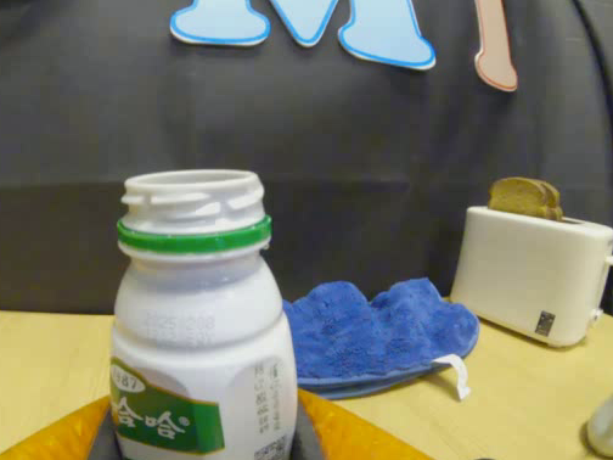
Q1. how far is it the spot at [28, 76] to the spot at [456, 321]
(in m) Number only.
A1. 0.60

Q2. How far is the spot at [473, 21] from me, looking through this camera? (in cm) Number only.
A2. 58

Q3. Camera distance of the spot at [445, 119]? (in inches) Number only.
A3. 22

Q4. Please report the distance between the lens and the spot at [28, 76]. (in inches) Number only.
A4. 13

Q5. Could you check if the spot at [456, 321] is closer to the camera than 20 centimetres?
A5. no

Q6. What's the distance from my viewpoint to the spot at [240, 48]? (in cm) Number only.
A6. 43

